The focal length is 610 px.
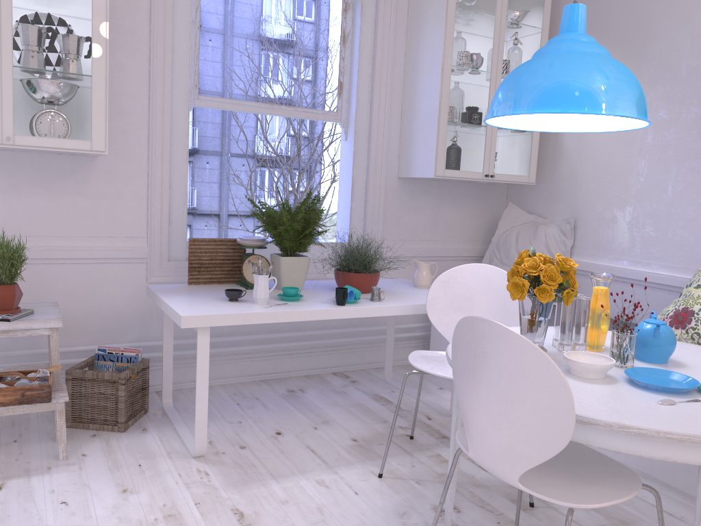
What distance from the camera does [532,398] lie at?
140cm

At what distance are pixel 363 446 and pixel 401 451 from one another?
6.8 inches

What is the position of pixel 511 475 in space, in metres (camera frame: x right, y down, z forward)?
(0.39, 0.52, 1.49)

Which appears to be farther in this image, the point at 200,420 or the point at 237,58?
the point at 237,58

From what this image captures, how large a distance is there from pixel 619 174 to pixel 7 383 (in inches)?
130

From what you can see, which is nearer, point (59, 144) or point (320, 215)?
point (59, 144)

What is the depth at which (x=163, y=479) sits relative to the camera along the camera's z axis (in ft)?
7.61

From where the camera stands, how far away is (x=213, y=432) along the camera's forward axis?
110 inches

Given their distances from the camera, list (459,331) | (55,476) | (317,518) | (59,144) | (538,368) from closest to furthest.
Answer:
(538,368) < (459,331) < (317,518) < (55,476) < (59,144)

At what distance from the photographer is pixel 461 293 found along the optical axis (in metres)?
2.72

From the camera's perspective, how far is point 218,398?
3.23 m

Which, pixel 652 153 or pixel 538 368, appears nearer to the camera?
pixel 538 368

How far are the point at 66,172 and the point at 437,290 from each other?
1.90 metres

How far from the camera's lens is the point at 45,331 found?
8.31 ft

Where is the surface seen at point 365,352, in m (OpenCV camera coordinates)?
(0.10, 0.58, 3.96)

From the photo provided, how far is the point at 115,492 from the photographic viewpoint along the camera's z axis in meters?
2.21

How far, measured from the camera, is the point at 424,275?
10.9 feet

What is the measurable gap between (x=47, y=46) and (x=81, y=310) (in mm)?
1292

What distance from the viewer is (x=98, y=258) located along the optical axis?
3.11m

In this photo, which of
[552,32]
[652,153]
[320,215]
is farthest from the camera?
[552,32]

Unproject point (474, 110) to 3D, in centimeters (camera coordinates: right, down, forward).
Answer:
(75, -92, 366)

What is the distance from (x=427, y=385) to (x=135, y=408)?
1670 millimetres

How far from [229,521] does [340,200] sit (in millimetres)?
2307
